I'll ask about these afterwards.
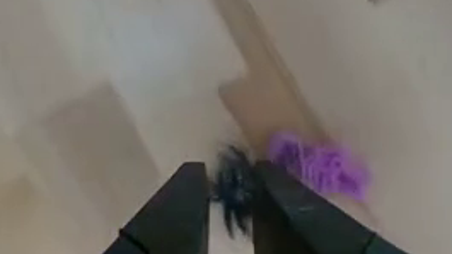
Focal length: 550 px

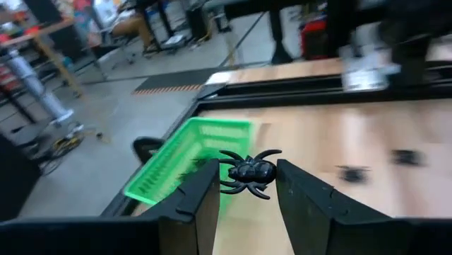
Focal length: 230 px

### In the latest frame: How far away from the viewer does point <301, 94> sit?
40.4 cm

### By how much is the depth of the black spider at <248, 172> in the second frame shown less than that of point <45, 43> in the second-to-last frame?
8.2 cm

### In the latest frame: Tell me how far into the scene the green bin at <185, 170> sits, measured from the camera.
34.6 cm

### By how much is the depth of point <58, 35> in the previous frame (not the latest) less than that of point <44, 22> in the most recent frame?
316.8 cm

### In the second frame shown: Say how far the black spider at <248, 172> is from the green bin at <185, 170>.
25.6 cm

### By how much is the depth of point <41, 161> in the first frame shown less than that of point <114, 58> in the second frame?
465.1 cm

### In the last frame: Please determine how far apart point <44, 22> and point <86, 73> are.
118.2 cm

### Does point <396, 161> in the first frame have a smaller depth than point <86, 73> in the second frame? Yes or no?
Yes

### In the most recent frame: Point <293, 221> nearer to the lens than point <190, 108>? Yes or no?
Yes

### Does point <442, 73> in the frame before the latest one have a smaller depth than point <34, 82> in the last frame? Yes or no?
Yes

